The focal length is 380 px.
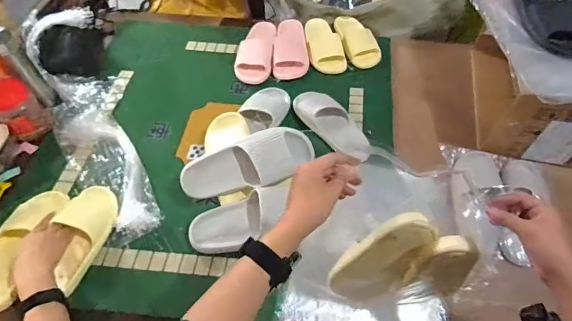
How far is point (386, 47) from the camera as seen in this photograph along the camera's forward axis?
41.91 inches

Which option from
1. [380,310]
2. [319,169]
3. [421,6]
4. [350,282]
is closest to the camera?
[319,169]

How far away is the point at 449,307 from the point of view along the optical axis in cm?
73.2

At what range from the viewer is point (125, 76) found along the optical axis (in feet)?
3.543

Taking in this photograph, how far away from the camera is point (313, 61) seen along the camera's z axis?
3.456ft

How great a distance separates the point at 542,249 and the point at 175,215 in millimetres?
676

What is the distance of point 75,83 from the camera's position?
1.049 m

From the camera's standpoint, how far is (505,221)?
0.465 meters

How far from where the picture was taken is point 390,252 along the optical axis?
566mm

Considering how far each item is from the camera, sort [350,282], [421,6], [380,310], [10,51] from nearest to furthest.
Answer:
[350,282] < [380,310] < [10,51] < [421,6]

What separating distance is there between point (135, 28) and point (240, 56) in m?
0.370

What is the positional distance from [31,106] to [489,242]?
1.067 meters

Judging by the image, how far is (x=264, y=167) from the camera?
2.598ft

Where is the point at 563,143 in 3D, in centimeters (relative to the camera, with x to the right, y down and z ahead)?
(63.1, -3.7, 80.2)

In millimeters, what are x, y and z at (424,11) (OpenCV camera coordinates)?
(431, -463, 1122)

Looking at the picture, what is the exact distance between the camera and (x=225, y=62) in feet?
3.672

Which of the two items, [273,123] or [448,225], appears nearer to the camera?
[448,225]

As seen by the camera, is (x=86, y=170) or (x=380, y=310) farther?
(x=86, y=170)

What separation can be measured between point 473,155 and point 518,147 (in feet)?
0.343

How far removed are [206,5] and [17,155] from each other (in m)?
0.701

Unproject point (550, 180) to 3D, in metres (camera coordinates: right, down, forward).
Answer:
(0.678, 0.052, 0.912)

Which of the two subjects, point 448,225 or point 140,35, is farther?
point 140,35

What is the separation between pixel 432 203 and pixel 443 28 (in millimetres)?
613
